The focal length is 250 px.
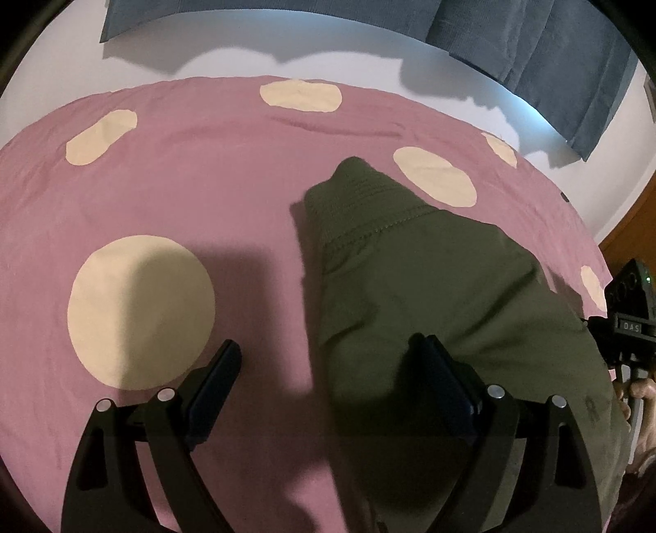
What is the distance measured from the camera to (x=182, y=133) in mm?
176

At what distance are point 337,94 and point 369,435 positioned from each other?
0.364 m

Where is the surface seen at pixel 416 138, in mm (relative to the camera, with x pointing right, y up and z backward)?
(105, 172, -267)

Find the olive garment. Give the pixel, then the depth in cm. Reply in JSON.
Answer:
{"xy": [431, 287], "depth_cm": 12.4}

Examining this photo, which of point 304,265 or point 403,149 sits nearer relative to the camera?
point 304,265

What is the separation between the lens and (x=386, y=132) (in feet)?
0.834

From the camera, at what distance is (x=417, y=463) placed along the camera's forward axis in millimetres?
85

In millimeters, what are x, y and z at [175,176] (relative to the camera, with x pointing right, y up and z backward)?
(-118, 76, -151)

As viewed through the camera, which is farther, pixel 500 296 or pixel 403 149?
pixel 403 149

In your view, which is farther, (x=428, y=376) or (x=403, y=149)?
(x=403, y=149)

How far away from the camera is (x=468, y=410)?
6.3cm

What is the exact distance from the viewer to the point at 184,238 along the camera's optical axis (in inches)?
5.17

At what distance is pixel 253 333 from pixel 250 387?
27mm

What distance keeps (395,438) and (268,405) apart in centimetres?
6.0

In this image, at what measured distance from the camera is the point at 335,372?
0.354 feet

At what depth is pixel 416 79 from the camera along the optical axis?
1.455 feet

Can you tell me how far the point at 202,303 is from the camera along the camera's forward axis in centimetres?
11.8

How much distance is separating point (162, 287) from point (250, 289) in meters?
0.051

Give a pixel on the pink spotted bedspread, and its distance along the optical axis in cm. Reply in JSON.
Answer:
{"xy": [205, 185], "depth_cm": 15.4}
